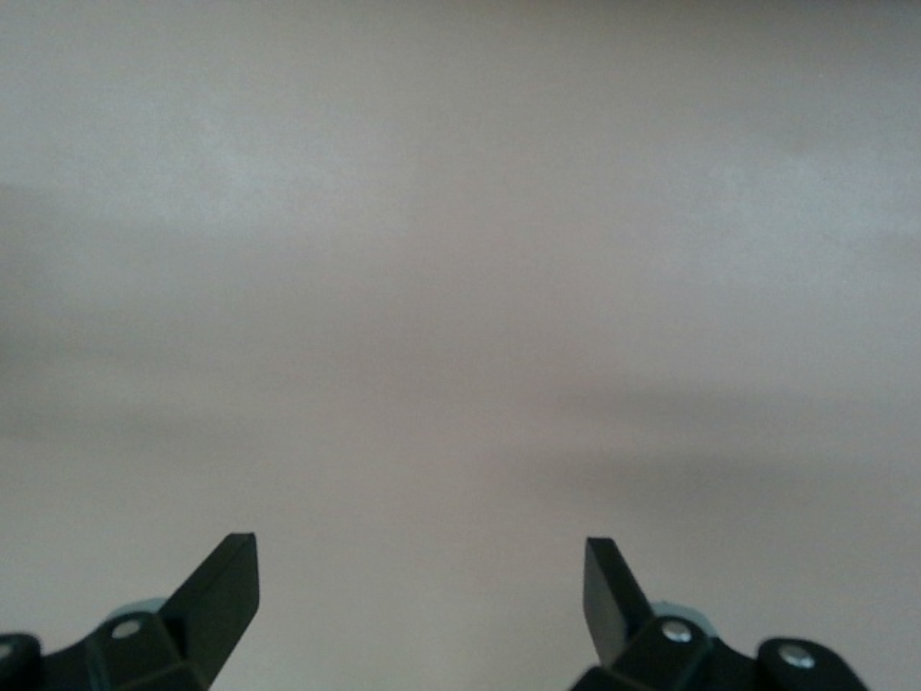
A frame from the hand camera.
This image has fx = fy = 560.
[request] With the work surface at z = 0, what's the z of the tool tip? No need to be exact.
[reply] The drop is 39 centimetres.
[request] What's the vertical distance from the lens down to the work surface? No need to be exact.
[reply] The camera is at 55 centimetres.
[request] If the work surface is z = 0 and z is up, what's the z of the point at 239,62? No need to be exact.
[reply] It's 0 centimetres up.
